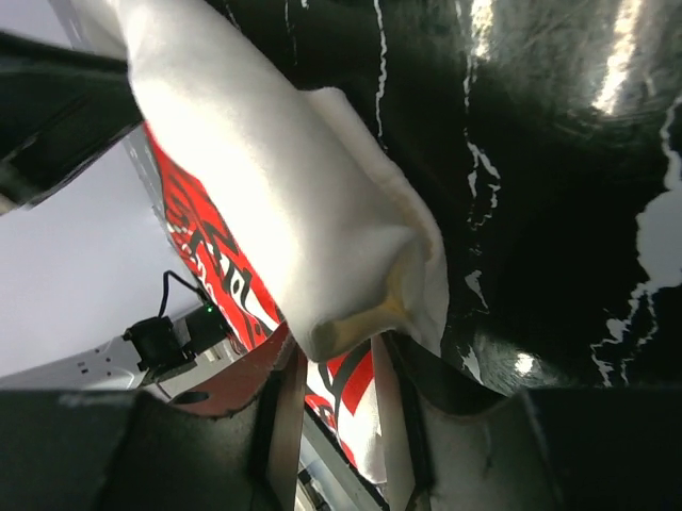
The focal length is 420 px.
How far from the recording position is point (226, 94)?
11.2 cm

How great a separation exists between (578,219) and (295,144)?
6.6 cm

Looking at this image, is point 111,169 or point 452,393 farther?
point 111,169

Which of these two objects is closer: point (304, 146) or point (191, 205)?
point (304, 146)

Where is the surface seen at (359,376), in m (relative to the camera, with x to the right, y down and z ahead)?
(0.005, 0.039, 0.142)

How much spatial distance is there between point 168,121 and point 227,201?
0.030 meters

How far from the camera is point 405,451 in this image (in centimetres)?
6.9

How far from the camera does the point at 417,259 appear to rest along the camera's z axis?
10.2 centimetres

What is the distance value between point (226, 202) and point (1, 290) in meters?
0.839

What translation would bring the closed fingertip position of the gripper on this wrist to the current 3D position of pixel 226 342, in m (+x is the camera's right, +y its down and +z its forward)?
(-0.183, 0.109, 0.499)

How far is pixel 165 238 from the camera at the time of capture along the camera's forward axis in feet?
2.849

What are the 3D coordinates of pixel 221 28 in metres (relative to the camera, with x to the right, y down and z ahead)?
(-0.036, -0.068, 0.121)

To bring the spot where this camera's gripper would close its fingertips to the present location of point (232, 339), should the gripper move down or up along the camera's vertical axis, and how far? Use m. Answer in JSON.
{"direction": "down", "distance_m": 0.101}

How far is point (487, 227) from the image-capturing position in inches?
3.69

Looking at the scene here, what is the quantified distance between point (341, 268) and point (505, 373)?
0.189ft

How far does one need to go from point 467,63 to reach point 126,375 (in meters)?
0.574

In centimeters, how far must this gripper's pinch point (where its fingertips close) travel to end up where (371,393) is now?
3.0

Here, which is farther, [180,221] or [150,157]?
[150,157]

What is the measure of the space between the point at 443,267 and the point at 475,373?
41mm

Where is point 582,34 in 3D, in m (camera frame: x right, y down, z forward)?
(0.034, -0.032, 0.059)

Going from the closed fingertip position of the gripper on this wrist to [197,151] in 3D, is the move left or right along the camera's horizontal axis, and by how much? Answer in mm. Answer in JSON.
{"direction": "left", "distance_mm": 40}

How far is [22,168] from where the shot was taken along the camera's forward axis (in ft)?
0.652

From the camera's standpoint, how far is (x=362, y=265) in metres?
0.098

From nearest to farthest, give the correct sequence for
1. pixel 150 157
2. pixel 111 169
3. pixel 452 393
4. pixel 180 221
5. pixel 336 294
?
pixel 452 393 → pixel 336 294 → pixel 180 221 → pixel 150 157 → pixel 111 169

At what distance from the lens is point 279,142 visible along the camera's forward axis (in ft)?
0.346

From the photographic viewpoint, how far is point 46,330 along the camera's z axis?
81.4 centimetres

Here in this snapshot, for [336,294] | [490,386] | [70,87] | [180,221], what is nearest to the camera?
[336,294]
